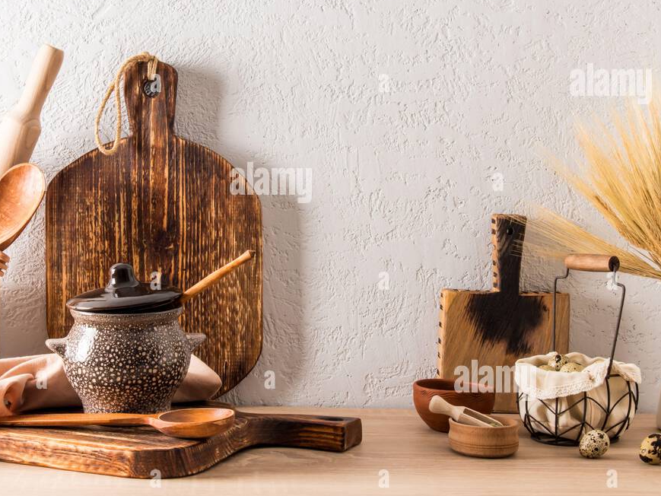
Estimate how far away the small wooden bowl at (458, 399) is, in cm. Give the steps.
Edges: (413, 404), (494, 404)
Physical size parallel to the image plane ≈ 10.3 cm
Apparent size = 494 − 413 = 81 px
Focal length ≈ 790 px
Depth = focal length × physical size / apparent size = 790 × 10.3 / 81 = 100.5 cm
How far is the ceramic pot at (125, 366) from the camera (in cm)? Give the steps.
Edges: (46, 342), (205, 339)
Physical size parallel to the image plane ≈ 18.1 cm
Apparent size = √((205 − 46)² + (342 − 339)²) = 159 px
Depth = focal length × physical size / apparent size = 790 × 18.1 / 159 = 89.9 cm
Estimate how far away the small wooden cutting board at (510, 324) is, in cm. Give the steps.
Edges: (503, 213), (503, 411)
Physical size parallel to the image plane ≈ 27.3 cm
Apparent size = 411 − 213 = 198 px
Depth = focal length × physical size / apparent size = 790 × 27.3 / 198 = 108.9 cm
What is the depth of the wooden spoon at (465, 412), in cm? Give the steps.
Edges: (430, 398), (502, 427)
Physical size parallel to the image plane ≈ 9.3 cm
Apparent size = √((502 − 430)² + (427 − 398)²) = 78 px
Depth = focal length × physical size / apparent size = 790 × 9.3 / 78 = 94.2 cm
